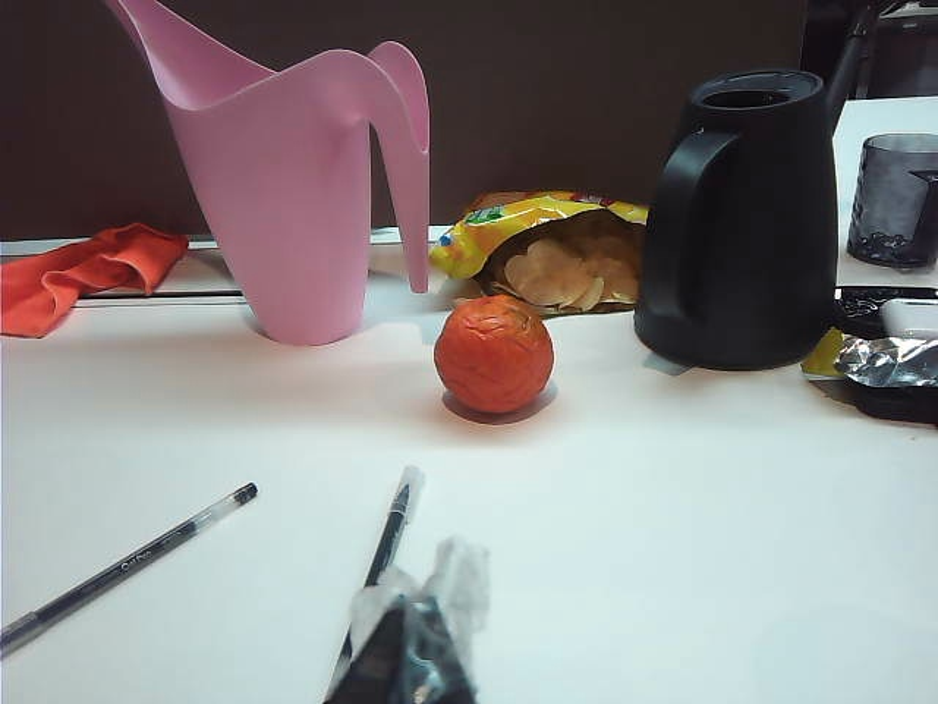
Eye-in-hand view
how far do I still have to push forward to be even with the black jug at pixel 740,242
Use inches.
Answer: Approximately 12.9 inches.
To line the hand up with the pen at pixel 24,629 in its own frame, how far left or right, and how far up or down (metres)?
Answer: You'd move 0.195 metres left and 0.179 metres down.
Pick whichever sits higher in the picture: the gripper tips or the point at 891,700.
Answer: The gripper tips are higher in the picture.
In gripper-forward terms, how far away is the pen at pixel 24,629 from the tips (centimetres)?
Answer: Estimated 12.1 centimetres.
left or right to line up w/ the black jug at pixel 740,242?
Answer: Confirmed: right.
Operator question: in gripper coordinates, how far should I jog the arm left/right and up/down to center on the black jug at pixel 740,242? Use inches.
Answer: It's 6.5 inches right and 3.1 inches down.
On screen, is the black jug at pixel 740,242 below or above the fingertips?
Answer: In the camera image, the black jug at pixel 740,242 is above the fingertips.
